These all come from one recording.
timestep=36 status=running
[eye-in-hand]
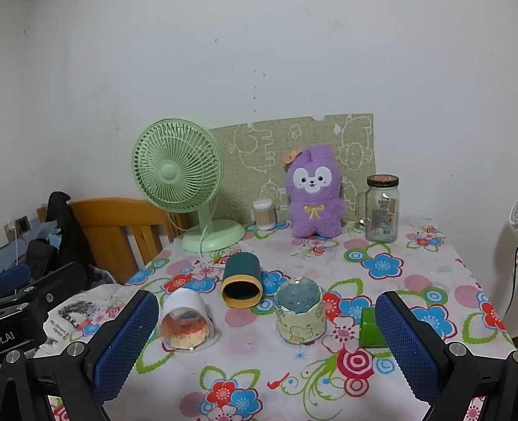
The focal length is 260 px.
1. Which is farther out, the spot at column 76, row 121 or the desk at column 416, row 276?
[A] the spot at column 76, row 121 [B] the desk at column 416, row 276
[A]
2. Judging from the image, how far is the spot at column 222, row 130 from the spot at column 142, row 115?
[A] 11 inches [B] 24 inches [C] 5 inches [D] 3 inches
[A]
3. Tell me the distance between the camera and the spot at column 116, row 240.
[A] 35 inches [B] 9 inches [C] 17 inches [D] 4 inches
[A]
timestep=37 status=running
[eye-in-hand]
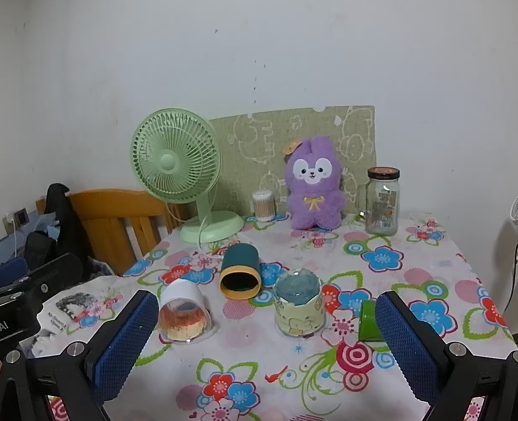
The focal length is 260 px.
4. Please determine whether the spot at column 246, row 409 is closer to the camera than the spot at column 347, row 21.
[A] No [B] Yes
[B]
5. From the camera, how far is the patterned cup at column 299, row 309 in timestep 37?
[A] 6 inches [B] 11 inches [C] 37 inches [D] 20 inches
[B]
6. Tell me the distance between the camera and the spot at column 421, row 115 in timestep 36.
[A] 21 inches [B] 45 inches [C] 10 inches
[A]
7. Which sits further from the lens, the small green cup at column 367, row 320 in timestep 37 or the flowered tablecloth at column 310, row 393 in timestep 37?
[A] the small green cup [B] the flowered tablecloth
[A]
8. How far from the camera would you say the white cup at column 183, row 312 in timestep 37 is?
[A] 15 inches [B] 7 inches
[A]
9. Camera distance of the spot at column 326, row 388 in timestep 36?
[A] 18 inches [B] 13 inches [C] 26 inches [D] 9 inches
[D]
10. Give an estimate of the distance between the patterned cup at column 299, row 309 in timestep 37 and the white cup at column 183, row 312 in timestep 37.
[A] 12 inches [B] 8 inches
[B]
